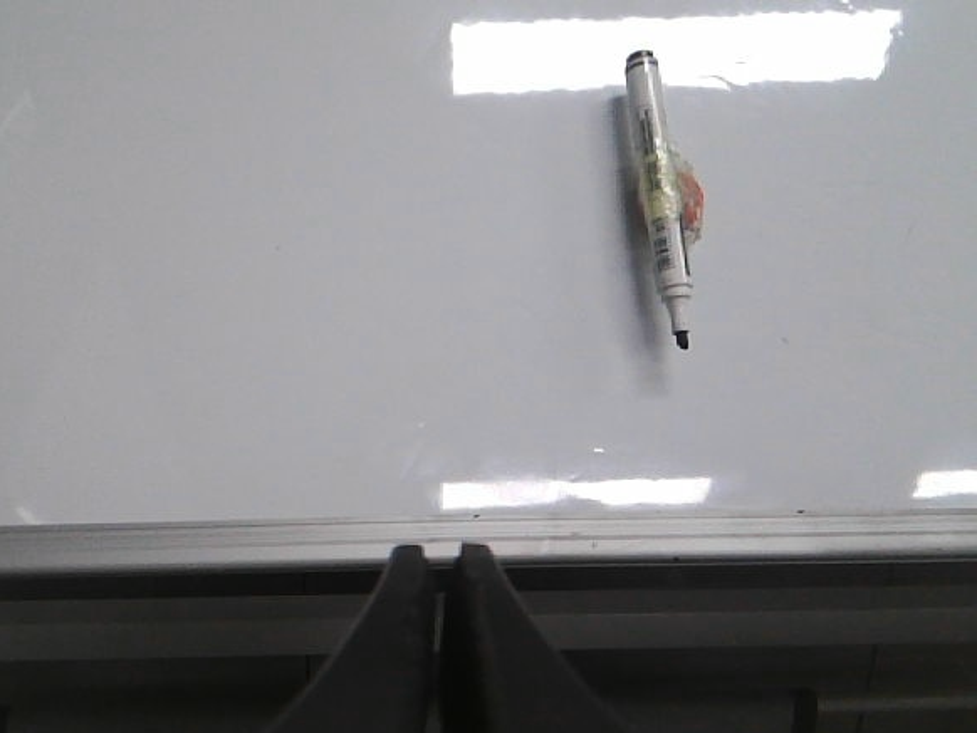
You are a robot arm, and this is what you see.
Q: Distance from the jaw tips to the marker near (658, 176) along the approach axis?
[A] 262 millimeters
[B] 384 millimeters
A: [A] 262 millimeters
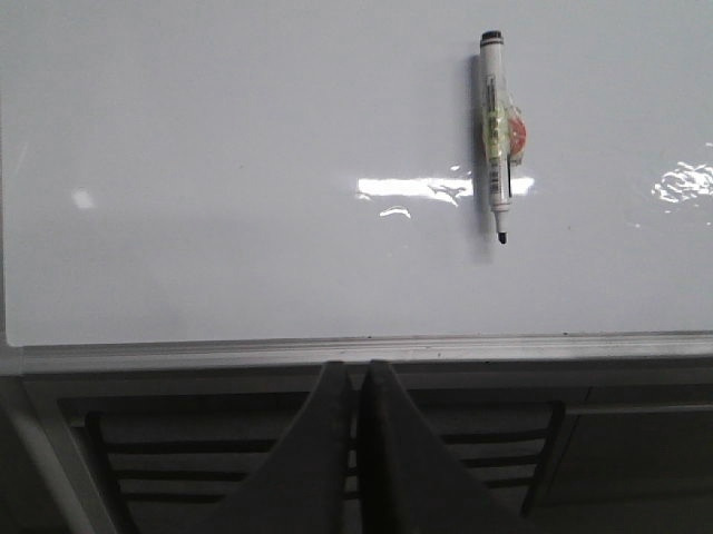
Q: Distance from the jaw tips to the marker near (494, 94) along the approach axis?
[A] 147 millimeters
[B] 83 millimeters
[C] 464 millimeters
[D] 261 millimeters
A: [D] 261 millimeters
